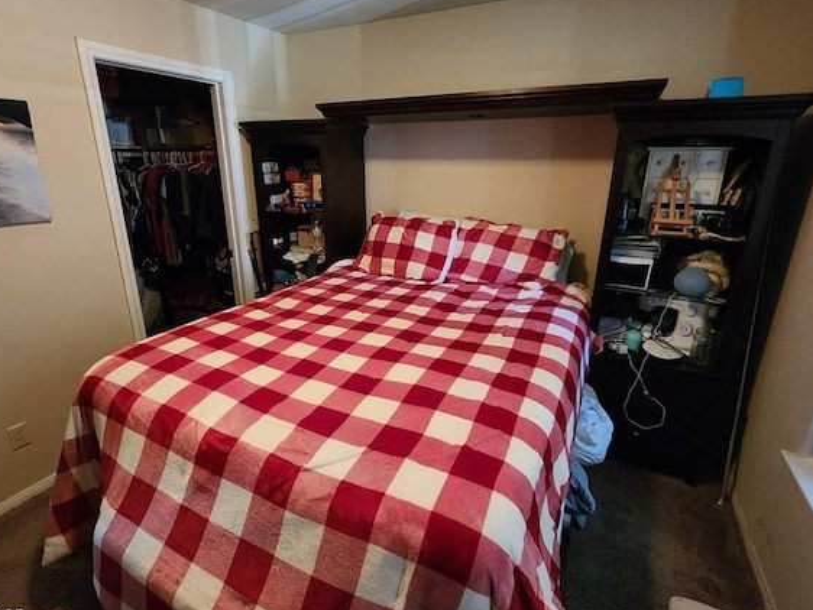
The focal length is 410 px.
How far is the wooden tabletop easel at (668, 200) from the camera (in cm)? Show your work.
Edge pixels: (676, 154), (676, 235)
Real size ~ 36.0 cm
Apparent size = 235 - 154 = 81 px
Distance = focal length * real size / apparent size = 410 * 36.0 / 81 = 182.2 cm
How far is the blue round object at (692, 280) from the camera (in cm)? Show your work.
Edge pixels: (672, 282), (711, 282)
Real size ~ 16.8 cm
Apparent size = 711 - 672 = 39 px
Distance = focal length * real size / apparent size = 410 * 16.8 / 39 = 176.6 cm
